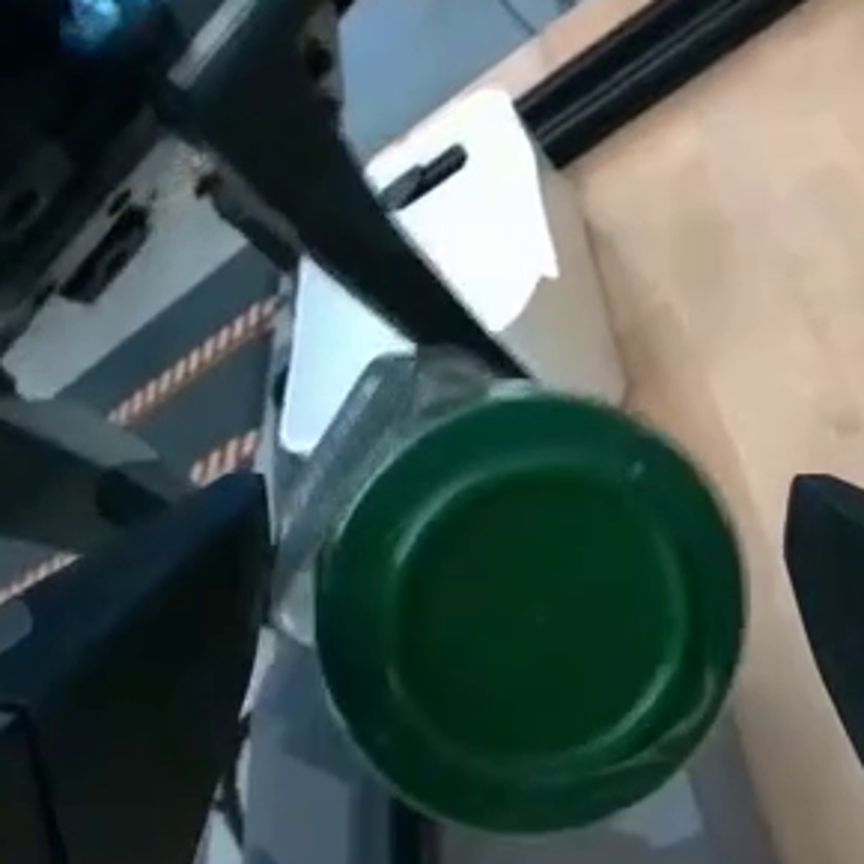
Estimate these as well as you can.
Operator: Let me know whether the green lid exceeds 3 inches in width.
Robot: No
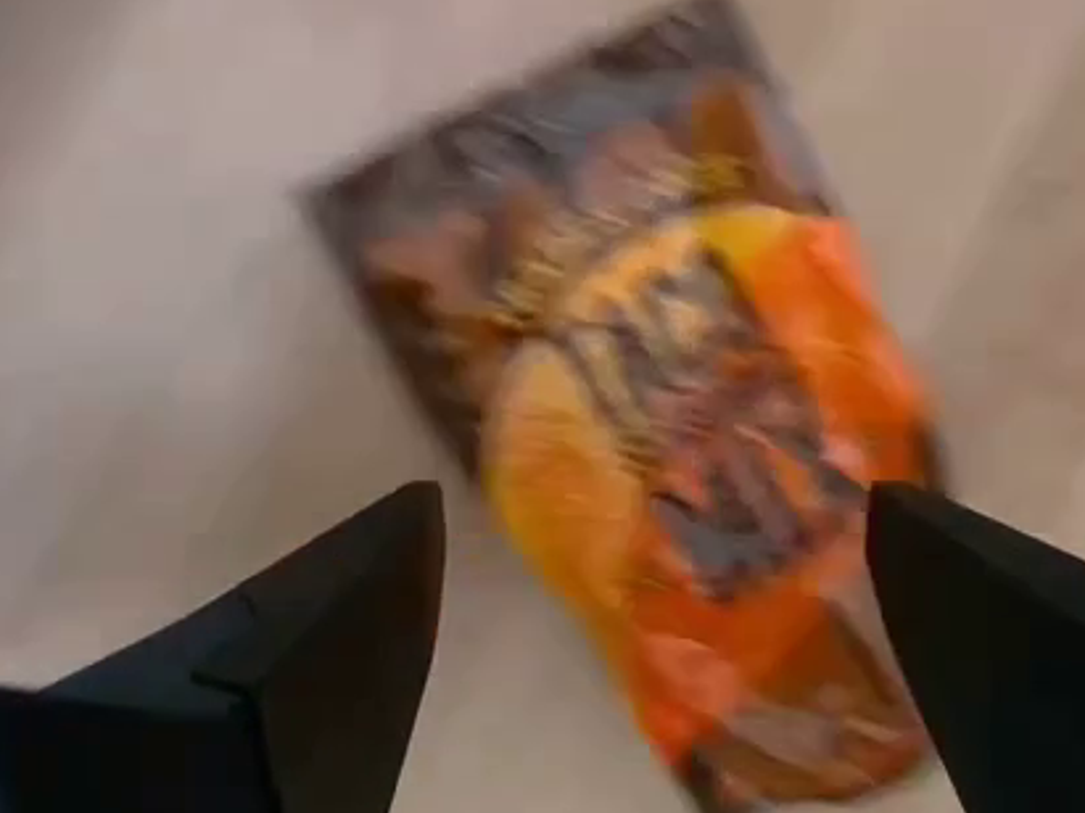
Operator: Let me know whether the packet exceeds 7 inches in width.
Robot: No
